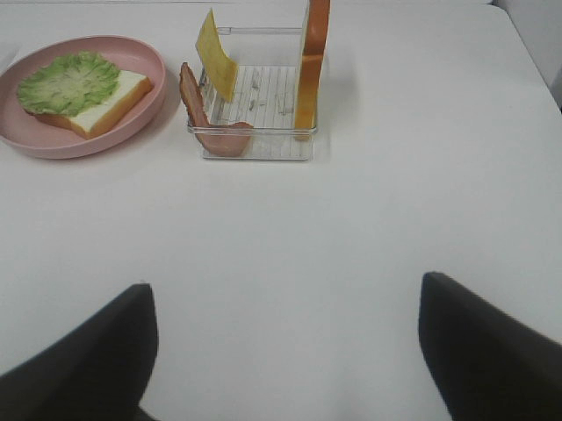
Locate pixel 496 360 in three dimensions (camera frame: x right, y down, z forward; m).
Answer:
(0.040, 0.031, 0.082)

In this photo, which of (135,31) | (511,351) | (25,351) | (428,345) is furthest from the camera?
(135,31)

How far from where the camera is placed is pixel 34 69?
0.553 metres

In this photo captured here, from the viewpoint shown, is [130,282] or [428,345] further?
[130,282]

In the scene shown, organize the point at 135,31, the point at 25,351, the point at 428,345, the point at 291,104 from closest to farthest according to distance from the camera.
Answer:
the point at 428,345 < the point at 25,351 < the point at 291,104 < the point at 135,31

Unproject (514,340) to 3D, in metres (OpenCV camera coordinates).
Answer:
(0.043, 0.027, 0.082)

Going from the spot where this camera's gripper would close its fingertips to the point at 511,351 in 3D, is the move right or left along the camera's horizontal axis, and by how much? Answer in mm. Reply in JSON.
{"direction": "right", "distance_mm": 41}

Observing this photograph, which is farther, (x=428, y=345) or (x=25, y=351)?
(x=25, y=351)

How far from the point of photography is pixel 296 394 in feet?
1.052

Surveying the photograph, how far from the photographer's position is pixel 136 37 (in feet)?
2.042

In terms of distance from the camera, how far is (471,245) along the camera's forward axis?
0.397m

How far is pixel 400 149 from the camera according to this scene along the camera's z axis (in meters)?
0.476

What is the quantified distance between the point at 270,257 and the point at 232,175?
107mm

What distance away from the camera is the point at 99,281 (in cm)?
38.4

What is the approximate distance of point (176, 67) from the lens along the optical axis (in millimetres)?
579

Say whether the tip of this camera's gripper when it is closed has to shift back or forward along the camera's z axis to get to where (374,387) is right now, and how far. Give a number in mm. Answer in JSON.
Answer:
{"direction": "forward", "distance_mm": 202}

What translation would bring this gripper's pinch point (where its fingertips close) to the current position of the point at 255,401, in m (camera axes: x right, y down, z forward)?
(-0.018, 0.118, 0.198)

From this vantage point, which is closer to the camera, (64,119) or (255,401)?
(255,401)

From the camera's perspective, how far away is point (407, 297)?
14.42 inches

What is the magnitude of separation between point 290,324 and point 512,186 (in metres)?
0.264

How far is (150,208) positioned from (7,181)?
159 mm

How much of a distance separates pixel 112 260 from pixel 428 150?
0.336 m

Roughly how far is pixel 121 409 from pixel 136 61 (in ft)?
1.772

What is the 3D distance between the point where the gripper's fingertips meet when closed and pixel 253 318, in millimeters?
248

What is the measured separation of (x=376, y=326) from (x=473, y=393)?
268 mm

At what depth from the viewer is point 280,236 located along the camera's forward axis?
0.408 meters

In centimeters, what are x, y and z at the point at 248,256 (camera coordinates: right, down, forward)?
(-2.9, 5.6, 39.5)
